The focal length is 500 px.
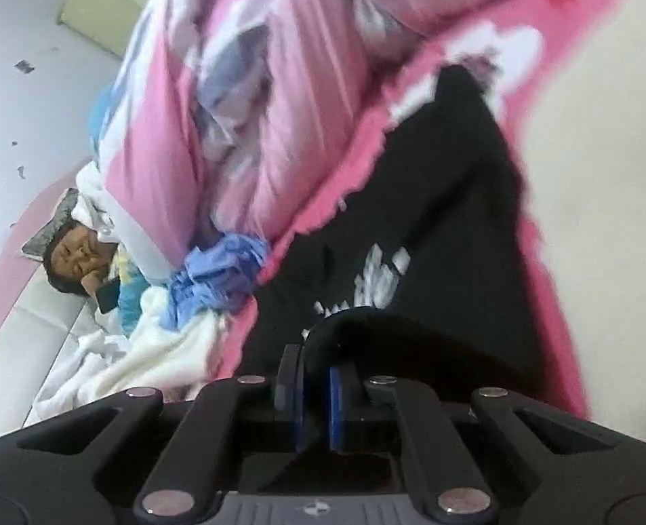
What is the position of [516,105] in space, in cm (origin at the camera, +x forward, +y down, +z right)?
(40.2, -13.4, 16.8)

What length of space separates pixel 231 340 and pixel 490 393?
696 mm

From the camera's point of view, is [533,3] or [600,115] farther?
[533,3]

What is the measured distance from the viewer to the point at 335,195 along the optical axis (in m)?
0.686

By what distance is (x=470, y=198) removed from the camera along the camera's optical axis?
1.234ft

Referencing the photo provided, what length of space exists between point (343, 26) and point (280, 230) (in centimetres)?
33.8

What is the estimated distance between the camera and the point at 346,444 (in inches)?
3.51

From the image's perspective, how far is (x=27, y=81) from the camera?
1.920 m

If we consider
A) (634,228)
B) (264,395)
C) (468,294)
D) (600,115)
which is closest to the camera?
(264,395)

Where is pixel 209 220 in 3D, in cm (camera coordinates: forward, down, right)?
(85.3, -7.1, -19.5)

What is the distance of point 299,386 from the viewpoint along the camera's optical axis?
0.333 ft

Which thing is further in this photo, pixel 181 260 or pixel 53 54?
pixel 53 54

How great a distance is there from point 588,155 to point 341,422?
6.78 inches

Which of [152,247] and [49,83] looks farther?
[49,83]

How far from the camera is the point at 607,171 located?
0.598 feet

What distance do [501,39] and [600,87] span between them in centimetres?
32.6

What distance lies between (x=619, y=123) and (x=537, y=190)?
5.9 cm

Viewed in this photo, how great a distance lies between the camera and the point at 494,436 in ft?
0.255

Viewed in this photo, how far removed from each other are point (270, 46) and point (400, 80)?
0.674ft

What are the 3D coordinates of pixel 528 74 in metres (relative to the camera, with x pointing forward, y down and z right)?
(0.410, -0.168, 0.187)

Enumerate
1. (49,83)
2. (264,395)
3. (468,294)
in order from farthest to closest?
(49,83), (468,294), (264,395)

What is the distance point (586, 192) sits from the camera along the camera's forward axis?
191mm

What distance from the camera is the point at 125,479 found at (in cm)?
6.9
